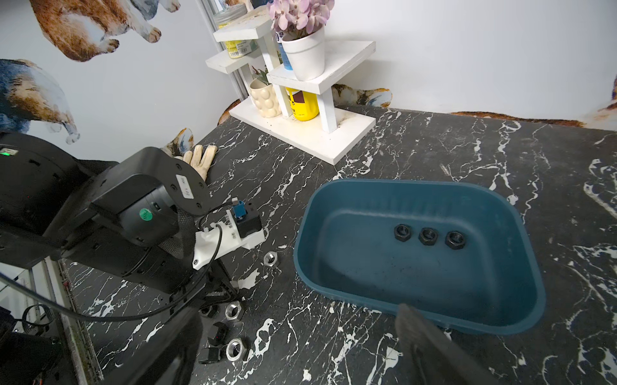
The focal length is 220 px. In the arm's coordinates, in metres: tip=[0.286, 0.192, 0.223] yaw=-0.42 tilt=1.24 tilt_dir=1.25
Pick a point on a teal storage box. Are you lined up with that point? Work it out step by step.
Teal storage box: at (367, 266)
Spot straight below the gripper: (348, 378)
Error right in the image ~ 0.044 m
Error up in the image ~ 0.116 m
Image right, in the arm's axes = (cos(yaw), sin(yaw)) = (cos(-0.42), sin(-0.42)) = (0.913, -0.408)
Image up, in the arm's axes = (-sin(yaw), cos(yaw)) = (0.408, 0.913)
Move = error right * image right + error up * image up = 0.044 * (0.913, -0.408) + 0.116 * (0.408, 0.913) = (0.087, 0.088) m
New position = tip + move = (0.286, 0.192) + (0.087, 0.088) = (0.373, 0.280) m
Length of the move = sqrt(0.087**2 + 0.088**2) = 0.124 m
Lined up (within 0.02 m)? 0.124 >= 0.02, so no
